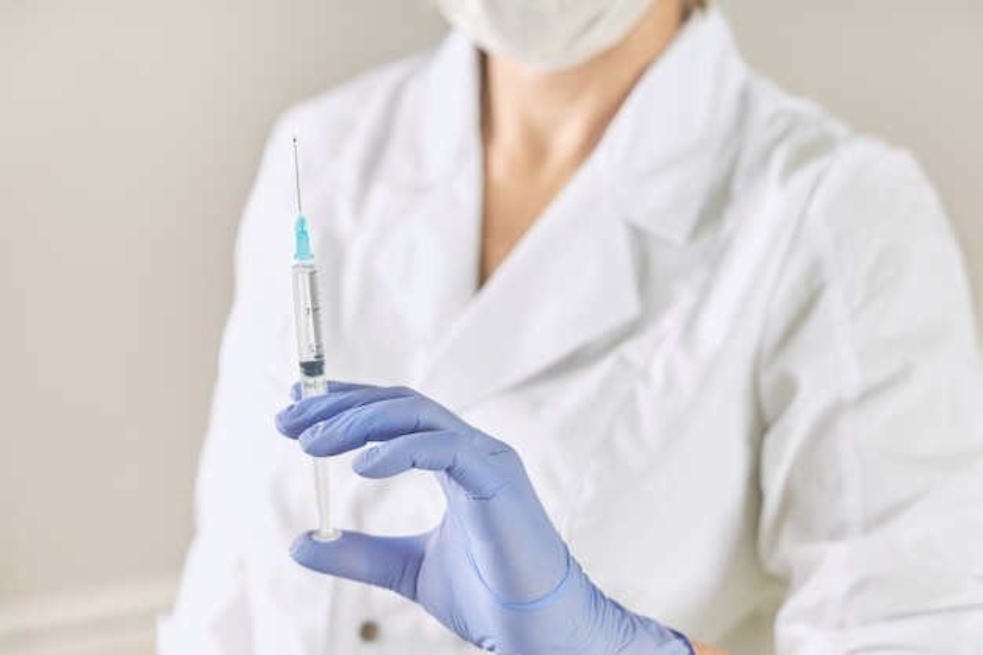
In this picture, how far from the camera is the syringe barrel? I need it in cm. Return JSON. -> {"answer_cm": 84.9}
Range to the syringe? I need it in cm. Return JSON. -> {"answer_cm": 84.6}
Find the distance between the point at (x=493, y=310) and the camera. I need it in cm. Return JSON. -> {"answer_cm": 99.5}
